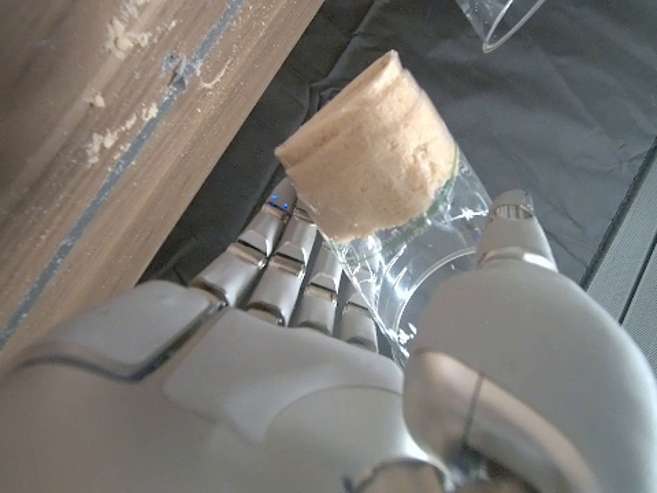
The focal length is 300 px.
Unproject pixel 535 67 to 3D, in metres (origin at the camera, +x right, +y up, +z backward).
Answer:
(0.468, 0.371, -0.665)

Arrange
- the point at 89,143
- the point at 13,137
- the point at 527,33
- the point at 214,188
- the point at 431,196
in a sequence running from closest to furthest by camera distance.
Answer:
the point at 431,196 < the point at 13,137 < the point at 89,143 < the point at 214,188 < the point at 527,33

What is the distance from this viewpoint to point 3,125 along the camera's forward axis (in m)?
0.147

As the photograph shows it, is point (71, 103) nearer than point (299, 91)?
Yes

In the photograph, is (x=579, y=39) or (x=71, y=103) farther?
(x=579, y=39)

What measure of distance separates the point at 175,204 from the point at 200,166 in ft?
0.204

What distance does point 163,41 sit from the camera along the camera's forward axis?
8.41 inches

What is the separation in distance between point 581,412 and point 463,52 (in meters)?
0.741

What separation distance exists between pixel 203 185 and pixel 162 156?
22.1cm

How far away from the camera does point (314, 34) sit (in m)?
0.549

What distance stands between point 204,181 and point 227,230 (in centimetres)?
8.4

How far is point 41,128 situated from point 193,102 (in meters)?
0.166

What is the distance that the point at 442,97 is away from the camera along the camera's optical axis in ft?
2.018

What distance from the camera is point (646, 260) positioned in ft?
3.670

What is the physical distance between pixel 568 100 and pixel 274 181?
70.8cm

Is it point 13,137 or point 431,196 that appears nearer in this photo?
point 431,196

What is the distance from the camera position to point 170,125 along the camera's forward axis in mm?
296

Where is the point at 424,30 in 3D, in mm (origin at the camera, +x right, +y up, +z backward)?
(192, 392, -601)

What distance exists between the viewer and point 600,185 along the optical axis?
723mm

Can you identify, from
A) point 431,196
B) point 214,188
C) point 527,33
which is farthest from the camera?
point 527,33

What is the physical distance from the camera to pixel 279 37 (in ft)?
1.447

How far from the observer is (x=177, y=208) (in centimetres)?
47.5

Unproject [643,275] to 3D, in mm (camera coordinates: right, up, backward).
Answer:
(1253, -109, -1115)
